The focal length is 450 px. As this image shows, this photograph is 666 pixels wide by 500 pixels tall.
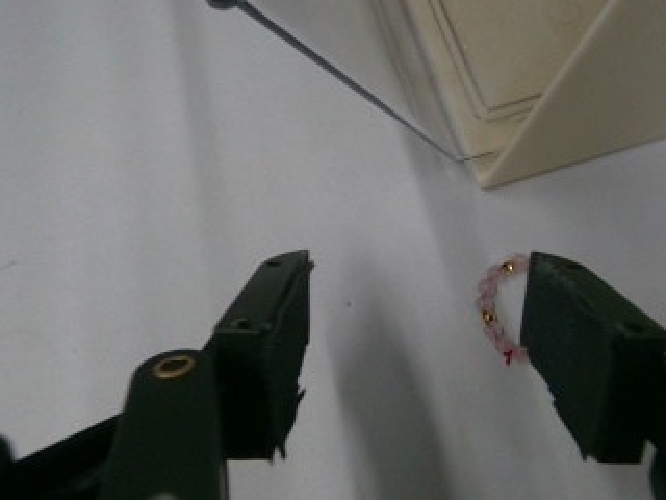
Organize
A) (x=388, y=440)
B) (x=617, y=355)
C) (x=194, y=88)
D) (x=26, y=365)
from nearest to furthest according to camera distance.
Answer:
1. (x=617, y=355)
2. (x=388, y=440)
3. (x=26, y=365)
4. (x=194, y=88)

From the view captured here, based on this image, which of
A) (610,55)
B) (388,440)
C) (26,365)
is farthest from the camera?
(26,365)

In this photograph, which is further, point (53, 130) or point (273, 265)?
point (53, 130)

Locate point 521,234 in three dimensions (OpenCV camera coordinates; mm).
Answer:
(54, -4, 125)

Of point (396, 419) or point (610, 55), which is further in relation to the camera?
point (396, 419)

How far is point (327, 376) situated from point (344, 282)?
2.6cm

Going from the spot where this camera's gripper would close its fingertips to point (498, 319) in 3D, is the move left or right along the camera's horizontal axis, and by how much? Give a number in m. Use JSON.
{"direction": "right", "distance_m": 0.026}

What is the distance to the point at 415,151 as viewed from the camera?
0.455 feet

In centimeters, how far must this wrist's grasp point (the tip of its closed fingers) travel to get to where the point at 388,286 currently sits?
1.7

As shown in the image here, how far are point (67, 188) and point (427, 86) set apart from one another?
0.401ft

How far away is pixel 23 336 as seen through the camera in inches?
5.57

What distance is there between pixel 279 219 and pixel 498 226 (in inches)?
2.55

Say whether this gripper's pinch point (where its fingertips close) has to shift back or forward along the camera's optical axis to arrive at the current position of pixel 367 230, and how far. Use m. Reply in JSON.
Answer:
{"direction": "forward", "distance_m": 0.022}

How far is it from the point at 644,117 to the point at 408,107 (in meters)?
0.066

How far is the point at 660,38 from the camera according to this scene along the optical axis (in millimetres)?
83

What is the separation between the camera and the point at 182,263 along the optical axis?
5.54 inches

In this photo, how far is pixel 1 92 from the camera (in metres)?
0.174

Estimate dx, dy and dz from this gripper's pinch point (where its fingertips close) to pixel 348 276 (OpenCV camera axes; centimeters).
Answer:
(-1.4, 0.1, 1.9)

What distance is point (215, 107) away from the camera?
6.17 inches

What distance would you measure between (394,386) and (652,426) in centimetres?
6.4

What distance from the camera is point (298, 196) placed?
14.1 cm

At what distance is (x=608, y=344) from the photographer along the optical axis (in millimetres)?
62

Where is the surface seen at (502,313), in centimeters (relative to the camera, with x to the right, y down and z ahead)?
(4.6, 1.7, 11.9)

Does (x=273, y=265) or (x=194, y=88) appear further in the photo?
(x=194, y=88)

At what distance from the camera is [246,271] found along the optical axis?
13.6 cm

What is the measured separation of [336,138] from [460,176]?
0.041 m

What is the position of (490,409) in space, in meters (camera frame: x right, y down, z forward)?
(0.040, 0.041, 0.113)
